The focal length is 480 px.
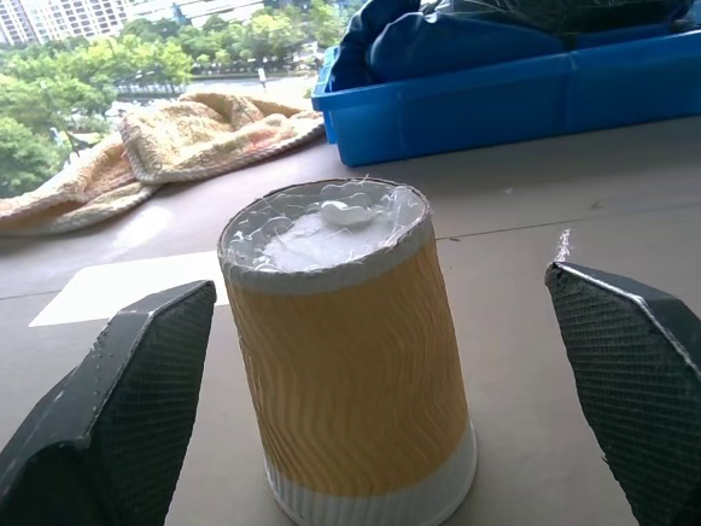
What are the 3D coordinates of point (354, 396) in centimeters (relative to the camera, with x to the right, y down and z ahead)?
(0.1, 3.1, 11.3)

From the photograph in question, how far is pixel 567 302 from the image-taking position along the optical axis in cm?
9.3

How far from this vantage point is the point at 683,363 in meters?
0.063

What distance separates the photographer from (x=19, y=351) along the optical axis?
0.244 m

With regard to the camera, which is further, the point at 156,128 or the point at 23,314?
the point at 156,128

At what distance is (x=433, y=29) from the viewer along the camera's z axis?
331 millimetres

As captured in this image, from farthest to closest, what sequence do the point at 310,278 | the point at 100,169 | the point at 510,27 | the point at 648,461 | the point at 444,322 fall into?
the point at 100,169, the point at 510,27, the point at 444,322, the point at 310,278, the point at 648,461

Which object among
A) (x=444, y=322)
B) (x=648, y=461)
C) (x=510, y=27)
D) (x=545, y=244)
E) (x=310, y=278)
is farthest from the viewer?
(x=510, y=27)

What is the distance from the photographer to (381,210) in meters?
0.118

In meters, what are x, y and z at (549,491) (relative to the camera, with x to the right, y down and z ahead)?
(0.055, 0.064, 0.132)

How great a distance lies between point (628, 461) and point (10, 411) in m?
0.233

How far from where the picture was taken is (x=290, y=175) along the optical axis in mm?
404

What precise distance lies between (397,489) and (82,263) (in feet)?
0.958

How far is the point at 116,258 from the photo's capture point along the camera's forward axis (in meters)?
0.325

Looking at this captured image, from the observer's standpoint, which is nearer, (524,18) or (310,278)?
(310,278)

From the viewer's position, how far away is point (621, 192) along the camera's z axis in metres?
0.284

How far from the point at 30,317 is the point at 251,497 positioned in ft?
0.682

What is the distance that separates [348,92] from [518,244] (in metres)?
0.164

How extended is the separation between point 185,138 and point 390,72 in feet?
0.712

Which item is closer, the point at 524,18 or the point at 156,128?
the point at 524,18

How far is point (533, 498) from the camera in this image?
132 millimetres

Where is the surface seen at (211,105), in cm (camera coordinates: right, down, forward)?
(-14.8, -16.8, 50.5)

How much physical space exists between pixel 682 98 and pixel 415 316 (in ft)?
1.108
